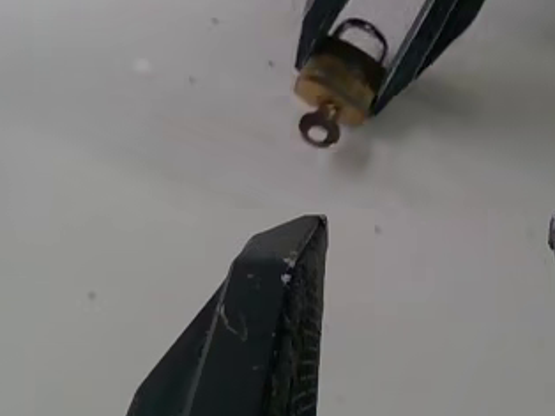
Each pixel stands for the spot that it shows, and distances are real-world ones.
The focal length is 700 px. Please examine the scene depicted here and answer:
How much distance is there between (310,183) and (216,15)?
7.7 centimetres

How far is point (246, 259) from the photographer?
0.079m

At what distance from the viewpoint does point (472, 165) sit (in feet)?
0.679

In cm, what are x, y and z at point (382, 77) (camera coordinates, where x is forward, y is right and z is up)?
(22.0, 3.4, 4.2)

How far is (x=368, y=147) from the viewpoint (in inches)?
8.21

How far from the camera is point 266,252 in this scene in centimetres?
8.1

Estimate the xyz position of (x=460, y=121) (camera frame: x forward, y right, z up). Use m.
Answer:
(0.218, 0.059, 0.028)

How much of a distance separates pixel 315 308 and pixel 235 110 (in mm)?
135

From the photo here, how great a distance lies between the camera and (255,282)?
0.075 meters

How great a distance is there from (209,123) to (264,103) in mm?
18

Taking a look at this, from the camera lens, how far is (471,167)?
0.206m

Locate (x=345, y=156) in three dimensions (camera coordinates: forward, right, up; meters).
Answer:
(0.205, 0.020, 0.015)

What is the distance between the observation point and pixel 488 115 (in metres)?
0.219

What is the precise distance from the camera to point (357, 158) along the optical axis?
0.206 m

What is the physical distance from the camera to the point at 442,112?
0.720 feet
